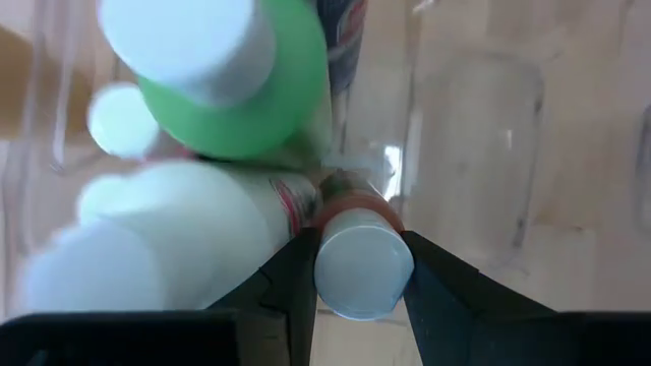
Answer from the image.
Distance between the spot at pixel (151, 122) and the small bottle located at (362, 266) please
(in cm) 9.4
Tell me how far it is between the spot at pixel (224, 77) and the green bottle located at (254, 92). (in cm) 1.3
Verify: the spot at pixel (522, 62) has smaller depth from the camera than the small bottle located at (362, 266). no
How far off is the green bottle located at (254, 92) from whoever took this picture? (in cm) 7.3
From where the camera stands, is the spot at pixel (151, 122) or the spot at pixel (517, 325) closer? spot at pixel (517, 325)
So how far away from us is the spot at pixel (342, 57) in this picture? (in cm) 15.5
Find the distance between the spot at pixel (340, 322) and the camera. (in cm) 22.5
